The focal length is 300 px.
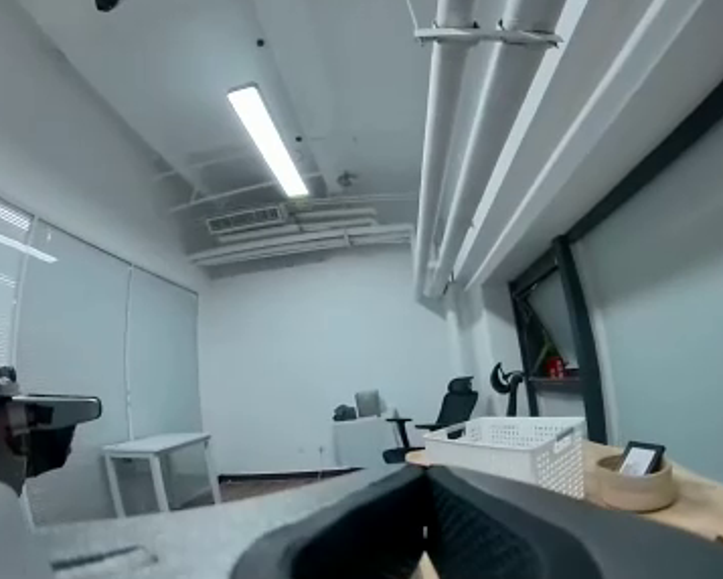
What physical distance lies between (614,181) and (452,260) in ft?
4.800

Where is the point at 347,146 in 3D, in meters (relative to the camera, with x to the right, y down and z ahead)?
(-0.174, -1.439, 3.006)

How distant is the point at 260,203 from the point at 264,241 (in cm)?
54.9

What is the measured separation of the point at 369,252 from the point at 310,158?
136.1 cm

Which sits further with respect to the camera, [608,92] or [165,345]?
[165,345]

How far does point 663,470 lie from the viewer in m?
0.402

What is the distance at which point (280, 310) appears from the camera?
391.0 centimetres

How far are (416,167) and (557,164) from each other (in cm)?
231.0

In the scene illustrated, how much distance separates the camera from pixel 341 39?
6.239ft

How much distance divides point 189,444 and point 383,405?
205.7 cm

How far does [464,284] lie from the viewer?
317.9cm

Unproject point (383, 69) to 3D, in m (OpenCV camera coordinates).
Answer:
(0.109, -1.715, 2.143)

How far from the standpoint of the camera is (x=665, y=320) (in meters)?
0.874

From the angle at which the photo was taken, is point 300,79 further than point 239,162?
No

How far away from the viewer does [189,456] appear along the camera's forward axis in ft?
10.232

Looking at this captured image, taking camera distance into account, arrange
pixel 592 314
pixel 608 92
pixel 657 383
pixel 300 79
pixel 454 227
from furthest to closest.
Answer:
pixel 300 79, pixel 454 227, pixel 592 314, pixel 657 383, pixel 608 92

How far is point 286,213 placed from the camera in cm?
343.5

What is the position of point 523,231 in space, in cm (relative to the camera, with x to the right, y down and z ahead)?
(88.3, -33.7, 152.7)

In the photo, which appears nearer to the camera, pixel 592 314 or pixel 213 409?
pixel 592 314

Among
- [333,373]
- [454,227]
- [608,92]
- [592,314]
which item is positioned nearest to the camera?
[608,92]

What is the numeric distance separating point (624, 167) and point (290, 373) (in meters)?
3.695

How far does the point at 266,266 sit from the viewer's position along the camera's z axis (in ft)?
13.479

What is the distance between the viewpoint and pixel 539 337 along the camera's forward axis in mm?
2291
